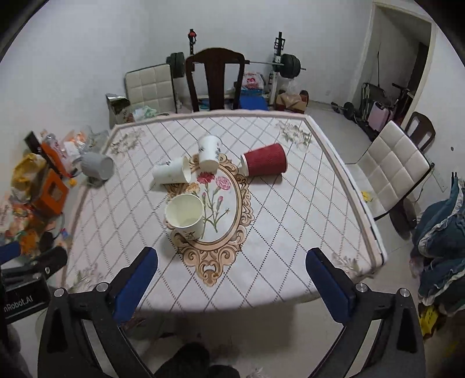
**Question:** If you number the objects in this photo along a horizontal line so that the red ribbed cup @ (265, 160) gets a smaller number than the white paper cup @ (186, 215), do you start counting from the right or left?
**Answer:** Right.

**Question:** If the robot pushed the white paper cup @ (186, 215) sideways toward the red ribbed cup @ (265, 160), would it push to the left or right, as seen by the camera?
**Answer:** Right.

